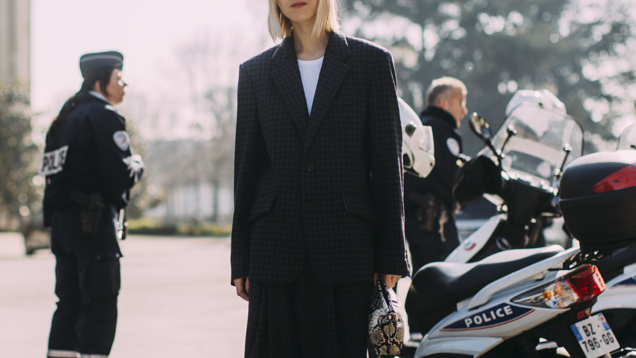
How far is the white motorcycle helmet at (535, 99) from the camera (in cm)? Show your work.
Edge pixels: (504, 111), (566, 109)
Physical size: about 37.3 cm
Size in the image = sqrt((566 - 504)^2 + (111 - 109)^2) = 62 px
Focal length: about 1020 px
Depth = focal length * physical size / size in the image = 1020 * 37.3 / 62 = 613.6 cm
